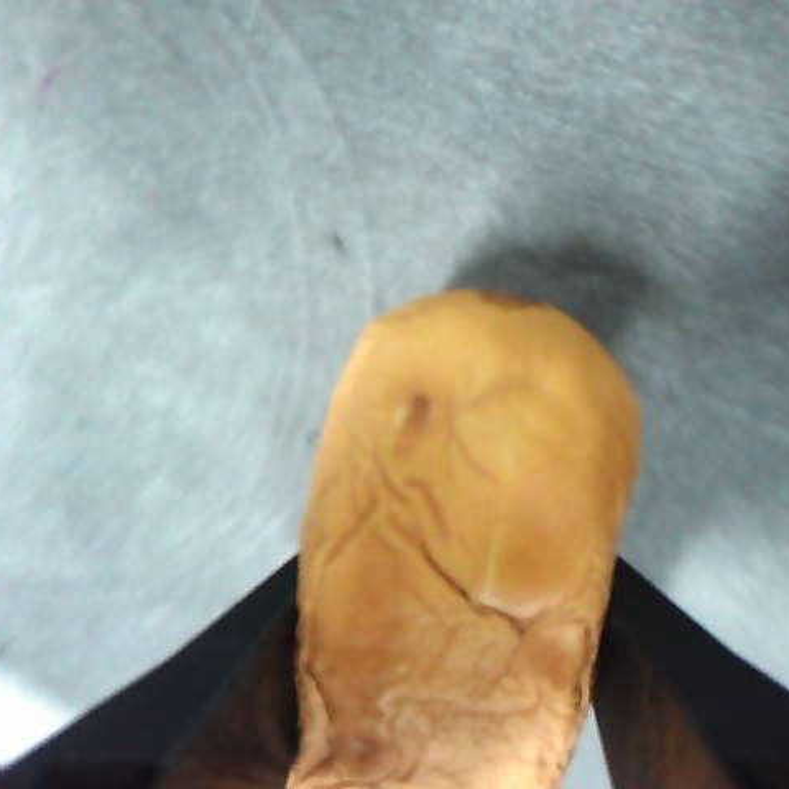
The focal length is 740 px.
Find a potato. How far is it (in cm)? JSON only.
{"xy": [474, 475], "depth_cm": 9.1}
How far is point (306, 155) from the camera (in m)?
0.14
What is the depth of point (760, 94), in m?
0.12
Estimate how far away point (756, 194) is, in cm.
12.0
